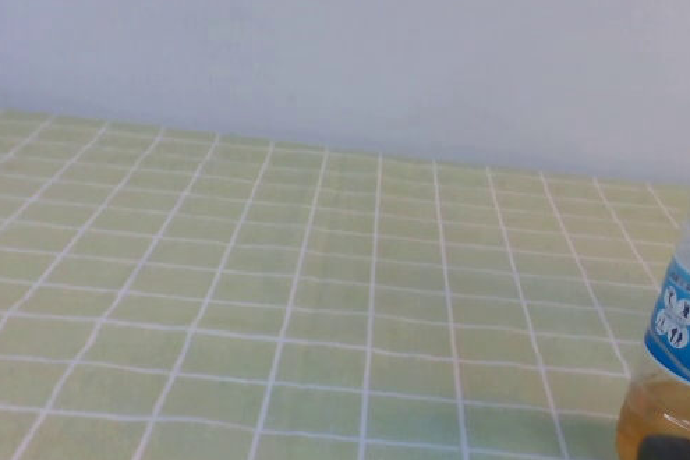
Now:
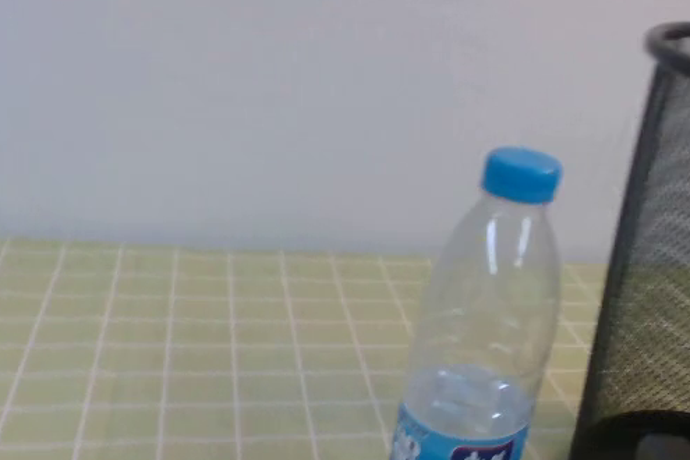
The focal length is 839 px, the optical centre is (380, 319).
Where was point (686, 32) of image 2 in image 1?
out of view
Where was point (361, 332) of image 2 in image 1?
[578, 246]
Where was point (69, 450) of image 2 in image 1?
[280, 312]
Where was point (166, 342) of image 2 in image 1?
[373, 232]
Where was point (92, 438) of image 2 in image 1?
[303, 304]
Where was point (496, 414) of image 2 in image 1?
out of view
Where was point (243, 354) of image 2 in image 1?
[452, 251]
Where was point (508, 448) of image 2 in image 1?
out of view
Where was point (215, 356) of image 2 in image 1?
[423, 250]
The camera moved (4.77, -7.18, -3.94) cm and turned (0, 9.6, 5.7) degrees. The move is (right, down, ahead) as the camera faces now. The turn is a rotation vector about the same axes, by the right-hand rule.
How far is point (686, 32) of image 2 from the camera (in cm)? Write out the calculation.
In image 1: out of view, so can't triangulate
Depth: about 44.2 cm
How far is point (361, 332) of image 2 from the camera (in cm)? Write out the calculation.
In image 1: (578, 246)
Lens distortion: small
Without the rotation = (578, 246) rotated by (0, -9.6, -5.7) degrees = (426, 236)
Shift in y = 236 - 332 = -96 px
Pixels from centre = 236 - 319 = -83 px
Depth = (focal length * move down - pixels from centre * move ahead) / shift = (839 * (-7.18) - (-83) * (-3.94)) / (-96) = (-6024.02 - 327.02) / (-96) = -6351.04 / (-96) = 66.2 cm
